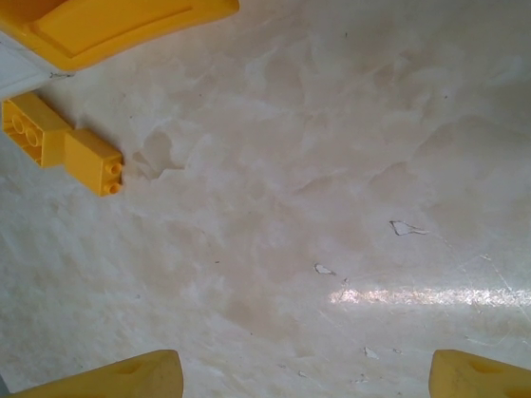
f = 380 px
1. Figure out the three-component gripper-frame offset to the orange bin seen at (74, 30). Report lengths in inches. Use a full sentence.
For the tool tip to get to the orange bin, move it 4.2 inches to the left, 3.1 inches up and 5.0 inches forward.
